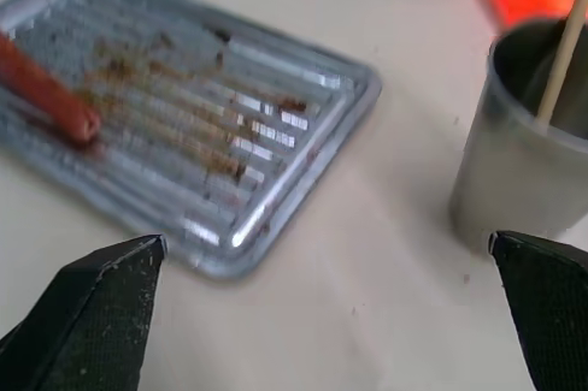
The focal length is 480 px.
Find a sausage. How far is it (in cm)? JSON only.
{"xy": [36, 88], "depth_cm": 23.3}
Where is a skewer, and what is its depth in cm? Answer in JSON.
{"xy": [572, 16], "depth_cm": 15.4}
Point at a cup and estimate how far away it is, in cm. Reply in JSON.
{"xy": [570, 138], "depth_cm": 13.5}
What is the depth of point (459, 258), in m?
0.205
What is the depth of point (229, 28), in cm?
27.8
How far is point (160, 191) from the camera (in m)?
0.216
